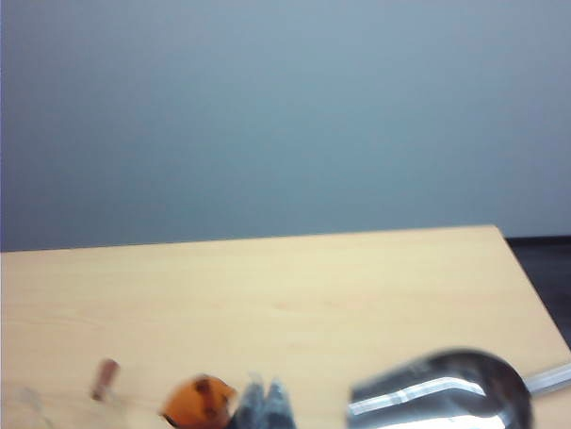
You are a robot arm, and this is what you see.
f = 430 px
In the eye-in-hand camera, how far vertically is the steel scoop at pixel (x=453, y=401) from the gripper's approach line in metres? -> Around 0.275 metres down, I think.
